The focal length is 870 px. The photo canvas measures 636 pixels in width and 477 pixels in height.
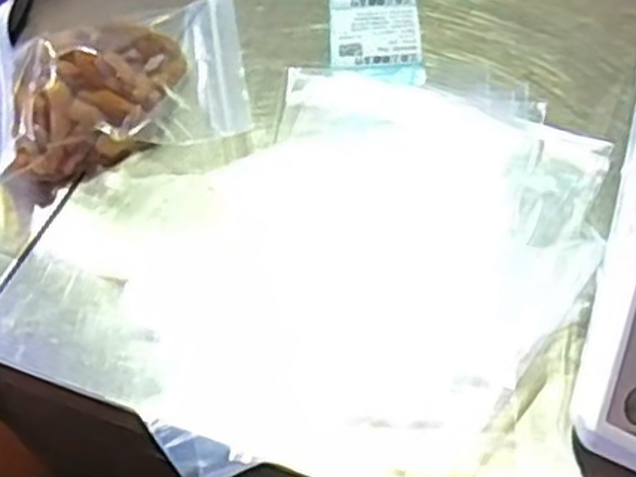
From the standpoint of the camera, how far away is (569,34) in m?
0.62

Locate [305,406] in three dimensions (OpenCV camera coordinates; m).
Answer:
(-0.007, 0.091, 0.474)

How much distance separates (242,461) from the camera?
1.428 feet

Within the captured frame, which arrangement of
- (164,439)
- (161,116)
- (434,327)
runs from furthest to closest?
(161,116), (434,327), (164,439)

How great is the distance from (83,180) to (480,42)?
287 mm

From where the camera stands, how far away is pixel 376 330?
0.50 metres

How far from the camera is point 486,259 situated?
515 mm

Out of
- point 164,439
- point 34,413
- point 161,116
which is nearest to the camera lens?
point 164,439

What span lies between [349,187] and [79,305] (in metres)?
0.18

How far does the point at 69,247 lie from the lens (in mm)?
536

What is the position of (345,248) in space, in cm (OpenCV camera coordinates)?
(1.7, 0.6, 53.0)

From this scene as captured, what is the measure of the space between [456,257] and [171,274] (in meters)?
0.17

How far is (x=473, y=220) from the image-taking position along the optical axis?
1.740ft

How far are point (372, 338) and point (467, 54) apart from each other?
8.61 inches

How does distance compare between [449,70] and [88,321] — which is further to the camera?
[449,70]

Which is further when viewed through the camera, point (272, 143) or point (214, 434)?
point (272, 143)

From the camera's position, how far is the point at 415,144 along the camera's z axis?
0.56 m

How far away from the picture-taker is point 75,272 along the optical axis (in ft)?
1.72

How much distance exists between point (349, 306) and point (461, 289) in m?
0.07

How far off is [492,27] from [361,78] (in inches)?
4.26

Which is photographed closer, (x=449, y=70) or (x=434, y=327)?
(x=434, y=327)

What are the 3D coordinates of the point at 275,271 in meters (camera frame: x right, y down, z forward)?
(-0.025, 0.019, 0.522)

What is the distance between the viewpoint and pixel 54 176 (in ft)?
1.84
